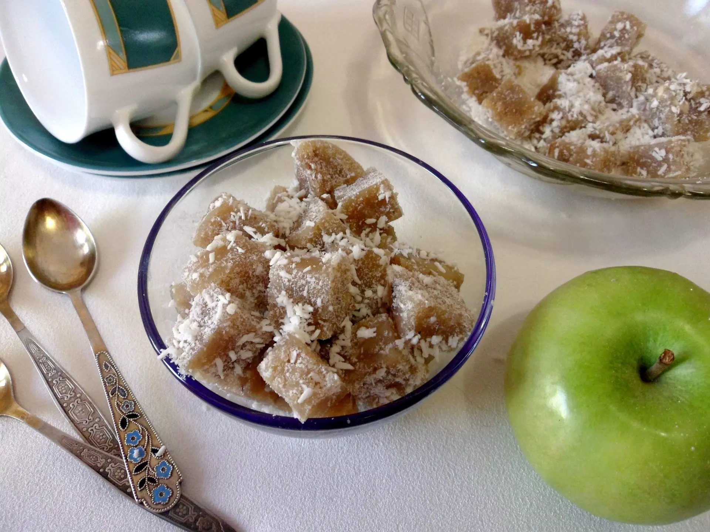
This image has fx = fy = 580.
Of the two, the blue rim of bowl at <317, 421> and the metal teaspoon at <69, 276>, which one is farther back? metal teaspoon
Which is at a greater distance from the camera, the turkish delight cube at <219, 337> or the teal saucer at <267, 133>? teal saucer
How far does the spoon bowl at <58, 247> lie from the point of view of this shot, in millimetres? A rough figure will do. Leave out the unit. 235
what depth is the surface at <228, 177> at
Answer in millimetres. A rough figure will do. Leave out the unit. 238
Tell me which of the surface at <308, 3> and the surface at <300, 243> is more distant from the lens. surface at <308, 3>
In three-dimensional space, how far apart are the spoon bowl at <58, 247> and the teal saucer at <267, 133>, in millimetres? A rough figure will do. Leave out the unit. 102
